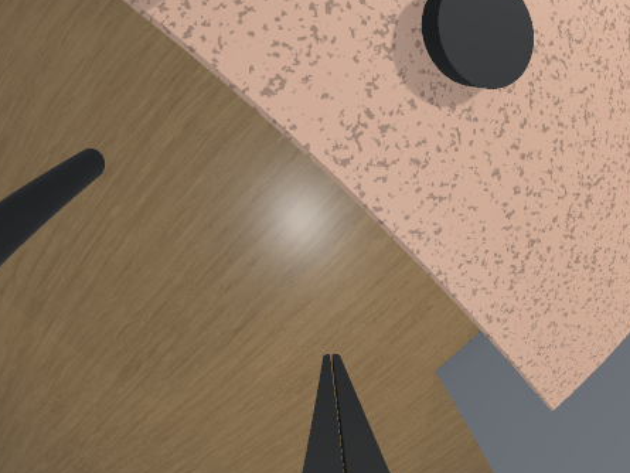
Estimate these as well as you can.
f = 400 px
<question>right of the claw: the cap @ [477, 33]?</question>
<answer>yes</answer>
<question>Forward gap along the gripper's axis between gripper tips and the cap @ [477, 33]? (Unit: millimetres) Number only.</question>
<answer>32</answer>
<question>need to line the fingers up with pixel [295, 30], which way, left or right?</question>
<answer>left</answer>
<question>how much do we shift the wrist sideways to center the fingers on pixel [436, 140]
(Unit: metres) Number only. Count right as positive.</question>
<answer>0.038</answer>
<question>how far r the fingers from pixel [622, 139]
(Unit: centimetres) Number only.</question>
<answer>18.2</answer>
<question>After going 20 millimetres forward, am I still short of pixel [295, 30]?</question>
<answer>yes</answer>
